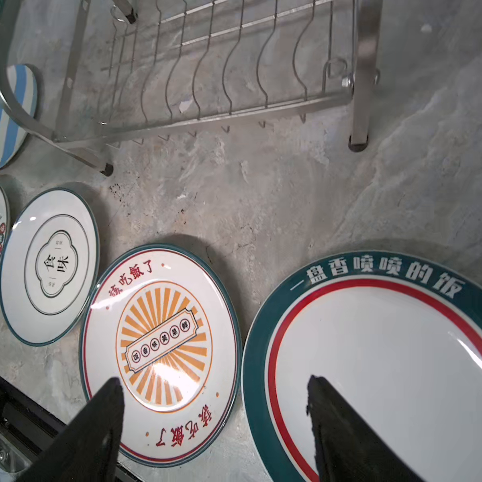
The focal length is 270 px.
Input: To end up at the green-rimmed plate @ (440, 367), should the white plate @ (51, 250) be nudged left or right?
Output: right
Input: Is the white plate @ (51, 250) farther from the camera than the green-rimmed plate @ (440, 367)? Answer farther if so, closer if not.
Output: farther
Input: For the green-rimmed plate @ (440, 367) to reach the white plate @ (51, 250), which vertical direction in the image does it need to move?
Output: up
